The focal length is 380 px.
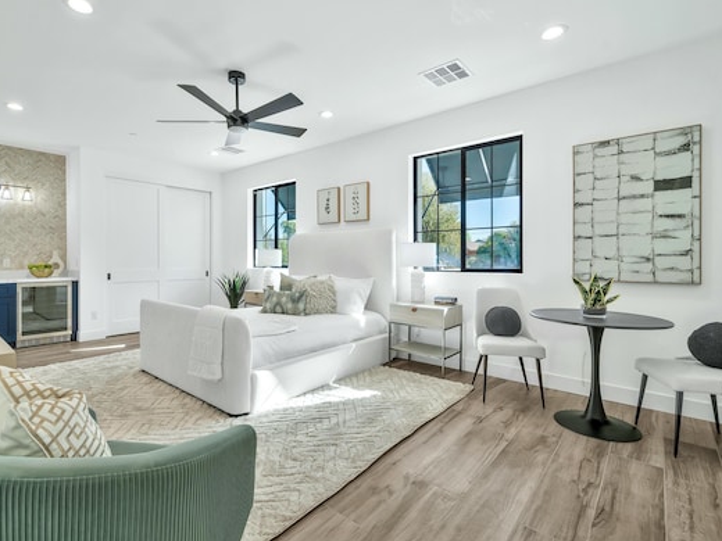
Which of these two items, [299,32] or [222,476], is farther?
[299,32]

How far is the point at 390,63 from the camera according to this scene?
3.05 meters

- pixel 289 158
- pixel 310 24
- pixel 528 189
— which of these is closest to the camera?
pixel 310 24

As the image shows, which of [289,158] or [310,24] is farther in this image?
[289,158]

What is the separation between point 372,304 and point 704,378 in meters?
2.81

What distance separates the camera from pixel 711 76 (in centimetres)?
292

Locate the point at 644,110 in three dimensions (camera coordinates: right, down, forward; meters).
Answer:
(2.18, -1.25, 3.15)

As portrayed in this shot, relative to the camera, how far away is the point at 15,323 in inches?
174

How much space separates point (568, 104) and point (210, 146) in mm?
4224

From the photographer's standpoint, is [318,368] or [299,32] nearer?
[299,32]

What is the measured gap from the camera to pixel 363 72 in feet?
10.5

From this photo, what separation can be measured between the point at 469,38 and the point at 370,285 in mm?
2537

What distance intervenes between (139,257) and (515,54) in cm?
547

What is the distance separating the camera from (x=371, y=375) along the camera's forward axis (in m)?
3.80

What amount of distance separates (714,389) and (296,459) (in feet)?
7.88

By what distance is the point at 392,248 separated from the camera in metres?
4.39

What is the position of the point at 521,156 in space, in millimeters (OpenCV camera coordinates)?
(1498, -1091, 3754)

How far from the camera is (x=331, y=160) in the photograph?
5.09 m

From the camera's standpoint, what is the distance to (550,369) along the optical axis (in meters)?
3.59

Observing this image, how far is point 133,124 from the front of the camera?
4.12 m

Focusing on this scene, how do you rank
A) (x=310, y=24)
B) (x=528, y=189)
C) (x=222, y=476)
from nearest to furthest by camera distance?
(x=222, y=476) < (x=310, y=24) < (x=528, y=189)

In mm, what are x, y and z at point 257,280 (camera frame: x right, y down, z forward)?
(-1707, 165, 6097)

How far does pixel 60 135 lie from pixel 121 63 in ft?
7.83
